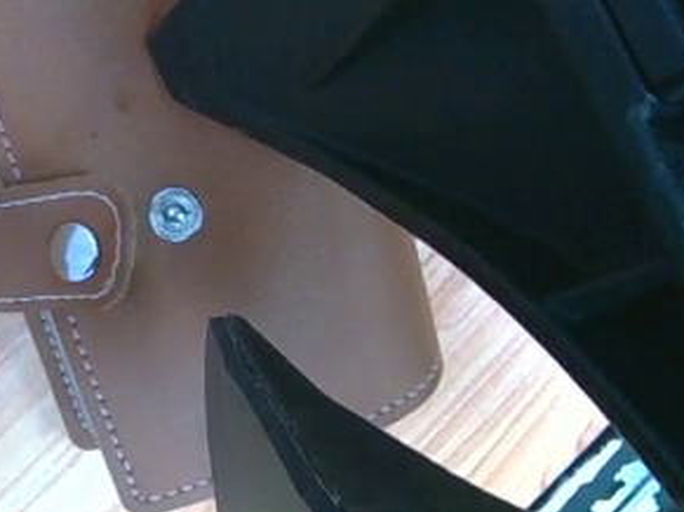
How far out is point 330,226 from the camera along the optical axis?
0.182 metres

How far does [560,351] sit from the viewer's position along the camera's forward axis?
10.9cm

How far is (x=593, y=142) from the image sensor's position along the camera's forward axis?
11.2cm

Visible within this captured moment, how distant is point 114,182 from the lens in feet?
0.534

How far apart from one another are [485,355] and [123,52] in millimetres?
117

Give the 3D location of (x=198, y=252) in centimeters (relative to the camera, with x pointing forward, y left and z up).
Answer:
(17.2, 2.5, 0.1)

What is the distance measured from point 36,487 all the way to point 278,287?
0.072m

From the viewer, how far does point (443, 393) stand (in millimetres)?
238

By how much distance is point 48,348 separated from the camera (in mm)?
174

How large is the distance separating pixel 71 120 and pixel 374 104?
0.053 meters

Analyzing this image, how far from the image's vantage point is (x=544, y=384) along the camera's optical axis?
24.9 cm

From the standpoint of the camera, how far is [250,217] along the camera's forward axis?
175 millimetres

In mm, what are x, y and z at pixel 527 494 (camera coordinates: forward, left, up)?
(258, -41, -56)

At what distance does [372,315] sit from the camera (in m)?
0.190

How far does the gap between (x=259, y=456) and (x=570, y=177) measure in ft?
0.147

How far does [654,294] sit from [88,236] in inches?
3.43

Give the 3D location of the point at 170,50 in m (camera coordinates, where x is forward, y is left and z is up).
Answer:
(0.159, 0.027, 0.033)
